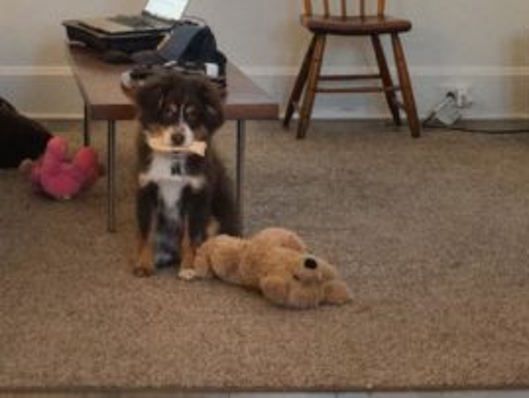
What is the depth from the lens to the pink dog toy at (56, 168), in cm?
416.8
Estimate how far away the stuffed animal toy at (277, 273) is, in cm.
316.9
